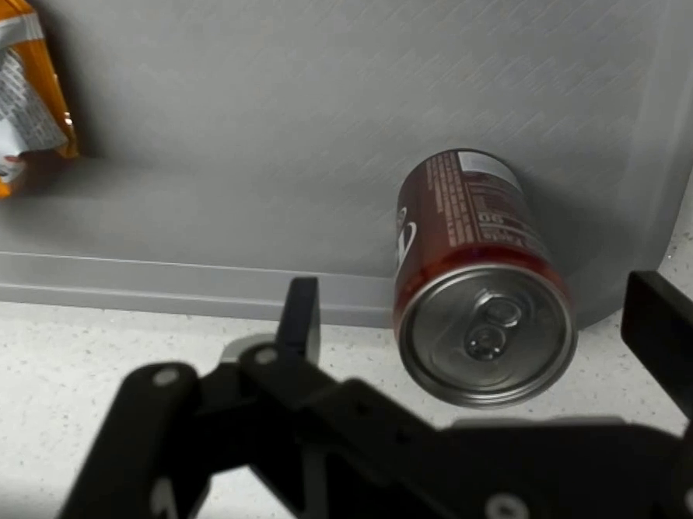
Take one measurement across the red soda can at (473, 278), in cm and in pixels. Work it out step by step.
Real size: about 4.8 cm
Edge pixels: (395, 296), (549, 261)
Apparent size = sqrt((549 - 395)^2 + (296 - 261)^2) = 158 px
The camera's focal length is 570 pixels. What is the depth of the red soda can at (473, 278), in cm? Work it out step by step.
Distance = focal length * real size / apparent size = 570 * 4.8 / 158 = 17.3 cm
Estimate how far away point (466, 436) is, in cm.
9.1
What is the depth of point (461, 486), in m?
0.07
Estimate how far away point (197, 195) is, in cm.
27.4
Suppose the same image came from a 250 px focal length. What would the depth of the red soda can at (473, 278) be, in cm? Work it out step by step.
Distance = focal length * real size / apparent size = 250 * 4.8 / 158 = 7.6 cm
